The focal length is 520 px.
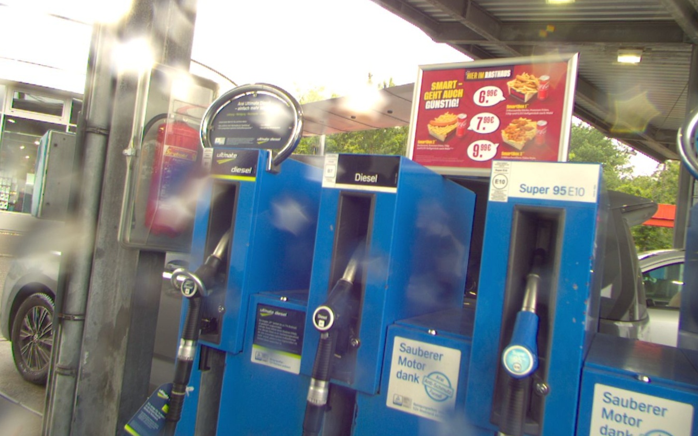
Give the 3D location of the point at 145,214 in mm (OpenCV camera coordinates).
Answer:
(-689, -12, 1719)

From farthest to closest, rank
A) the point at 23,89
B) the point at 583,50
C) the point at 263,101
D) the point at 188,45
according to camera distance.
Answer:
the point at 23,89, the point at 188,45, the point at 263,101, the point at 583,50

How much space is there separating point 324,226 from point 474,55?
0.64 meters

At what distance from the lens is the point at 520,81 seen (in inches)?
49.6

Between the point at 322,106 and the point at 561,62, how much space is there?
43.2 feet

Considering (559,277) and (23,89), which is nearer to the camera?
(559,277)

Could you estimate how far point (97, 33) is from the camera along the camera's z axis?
212 centimetres

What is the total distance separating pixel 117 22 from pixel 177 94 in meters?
0.39

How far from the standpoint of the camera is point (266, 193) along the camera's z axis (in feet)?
4.75

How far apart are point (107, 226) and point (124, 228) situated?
0.20 feet

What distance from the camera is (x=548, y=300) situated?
226 cm

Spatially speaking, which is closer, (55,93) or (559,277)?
(559,277)

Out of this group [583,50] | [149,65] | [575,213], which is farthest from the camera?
[149,65]

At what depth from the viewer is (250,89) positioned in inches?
56.8

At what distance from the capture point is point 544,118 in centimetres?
125

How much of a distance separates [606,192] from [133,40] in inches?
67.8

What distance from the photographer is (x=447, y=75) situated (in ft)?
4.91

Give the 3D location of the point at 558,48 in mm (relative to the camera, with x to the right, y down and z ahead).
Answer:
(451, -353, 1138)

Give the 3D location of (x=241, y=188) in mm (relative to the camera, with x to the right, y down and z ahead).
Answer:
(-283, -75, 1353)

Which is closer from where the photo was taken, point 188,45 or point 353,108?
point 188,45

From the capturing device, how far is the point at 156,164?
1736 mm

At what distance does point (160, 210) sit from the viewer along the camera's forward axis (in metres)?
1.74

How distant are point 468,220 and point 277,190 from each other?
59 centimetres
